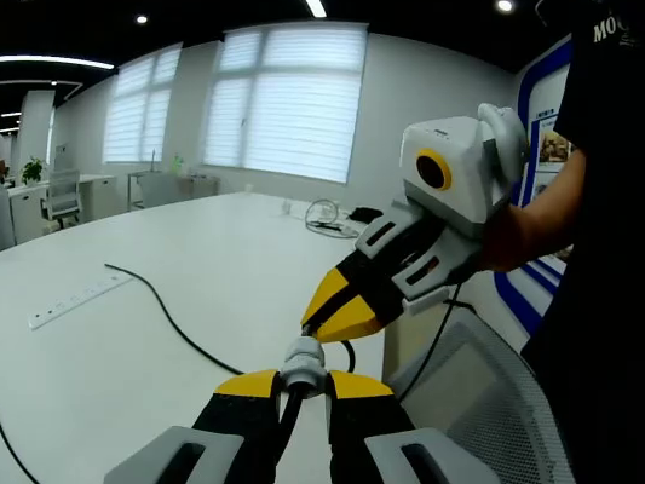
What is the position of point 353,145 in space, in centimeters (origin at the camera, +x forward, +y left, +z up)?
(231.4, -31.0, 91.8)

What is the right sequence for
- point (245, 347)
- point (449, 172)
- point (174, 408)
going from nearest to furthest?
point (449, 172), point (174, 408), point (245, 347)

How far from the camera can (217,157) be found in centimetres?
271.8

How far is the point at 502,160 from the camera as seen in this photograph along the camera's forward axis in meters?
0.12

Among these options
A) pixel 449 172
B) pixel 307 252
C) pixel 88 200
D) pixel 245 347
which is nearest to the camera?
pixel 449 172

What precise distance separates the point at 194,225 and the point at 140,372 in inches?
32.04

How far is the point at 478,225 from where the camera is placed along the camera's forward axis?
140mm

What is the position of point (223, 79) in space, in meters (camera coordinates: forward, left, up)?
(2.480, 1.146, 2.006)

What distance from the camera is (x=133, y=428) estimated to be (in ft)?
0.57

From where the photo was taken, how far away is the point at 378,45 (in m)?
1.99

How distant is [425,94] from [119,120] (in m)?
4.61

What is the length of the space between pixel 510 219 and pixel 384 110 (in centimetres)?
238.7

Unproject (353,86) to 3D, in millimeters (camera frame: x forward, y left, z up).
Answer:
(2200, -340, 1548)

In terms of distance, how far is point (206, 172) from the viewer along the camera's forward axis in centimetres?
277.3

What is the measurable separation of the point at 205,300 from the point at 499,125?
0.54m

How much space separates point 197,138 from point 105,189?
1.49 metres

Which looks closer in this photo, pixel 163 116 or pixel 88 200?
pixel 88 200

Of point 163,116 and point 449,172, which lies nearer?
point 449,172

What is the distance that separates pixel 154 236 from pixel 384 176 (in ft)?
6.62

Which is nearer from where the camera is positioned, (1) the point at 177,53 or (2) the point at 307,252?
(2) the point at 307,252

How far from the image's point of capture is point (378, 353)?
0.42m

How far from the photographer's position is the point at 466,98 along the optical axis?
1.90 metres

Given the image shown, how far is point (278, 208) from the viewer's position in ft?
5.37
